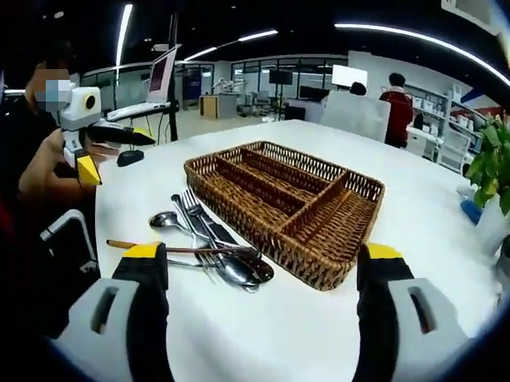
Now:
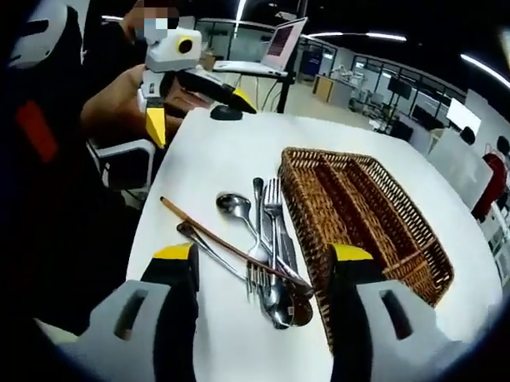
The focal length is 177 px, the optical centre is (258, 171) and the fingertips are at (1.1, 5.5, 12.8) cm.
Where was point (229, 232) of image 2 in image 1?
[168, 240]
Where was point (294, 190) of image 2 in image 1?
[206, 190]
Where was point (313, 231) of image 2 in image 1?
[234, 210]
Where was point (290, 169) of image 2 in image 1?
[196, 177]
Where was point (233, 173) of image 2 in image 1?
[154, 200]
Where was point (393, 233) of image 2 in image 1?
[305, 184]
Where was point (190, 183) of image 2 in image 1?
[124, 220]
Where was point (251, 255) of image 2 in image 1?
[194, 247]
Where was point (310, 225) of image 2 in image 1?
[229, 207]
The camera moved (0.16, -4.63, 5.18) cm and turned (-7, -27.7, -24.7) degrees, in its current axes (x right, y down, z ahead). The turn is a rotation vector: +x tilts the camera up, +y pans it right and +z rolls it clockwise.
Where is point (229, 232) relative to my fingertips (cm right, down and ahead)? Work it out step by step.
Match in image 1: (168, 240)
Lens distortion: noticeable, but triangulation still works here
With the camera's turn undone = (168, 240) rotated by (7, 27.7, 24.7) degrees = (247, 189)
Parallax in y = 189 - 232 = -43 px
Pixels from centre = 189 - 171 = 18 px
Depth = (focal length * move down - pixels from centre * move ahead) / parallax = (177 * (-4.63) - 18 * 5.18) / (-43) = (-819.51 - 93.24) / (-43) = -912.75 / (-43) = 21.2 cm
Right of the camera ~ -3.7 cm
Down from the camera ~ 7.7 cm
Offset = (right, down, depth) - fingertips = (-3.7, 7.7, 21.2) - (1.1, 5.5, 12.8) = (-4.8, 2.2, 8.4) cm
Between the fingers? no
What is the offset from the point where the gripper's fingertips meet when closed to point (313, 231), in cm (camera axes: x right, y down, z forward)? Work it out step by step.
Match in image 1: (234, 210)
Lens distortion: too large to triangulate
Depth ~ 19.3 cm
Right of the camera ~ 6.5 cm
Down from the camera ~ 7.1 cm
Offset = (right, down, depth) - fingertips = (6.5, 7.1, 19.3) - (1.1, 5.5, 12.8) = (5.4, 1.6, 6.5) cm
Between the fingers? no
